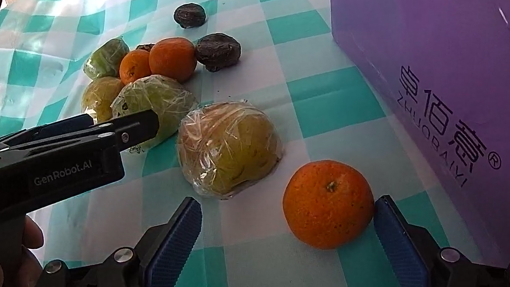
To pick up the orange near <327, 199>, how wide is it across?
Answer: 3.9 cm
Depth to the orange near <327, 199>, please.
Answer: 10.6 cm
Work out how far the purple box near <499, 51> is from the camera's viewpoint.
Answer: 5.9 cm
